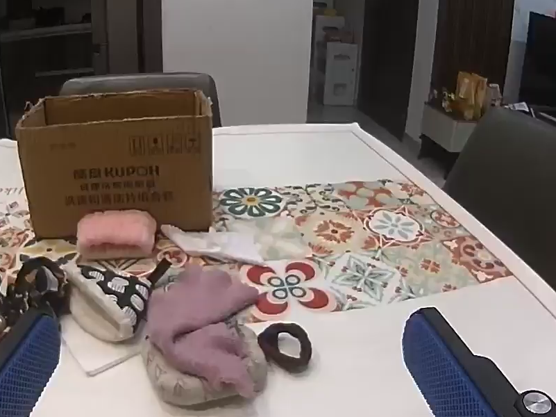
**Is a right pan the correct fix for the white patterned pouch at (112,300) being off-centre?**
no

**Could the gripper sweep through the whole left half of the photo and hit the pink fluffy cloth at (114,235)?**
yes

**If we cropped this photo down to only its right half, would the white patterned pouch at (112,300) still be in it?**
no

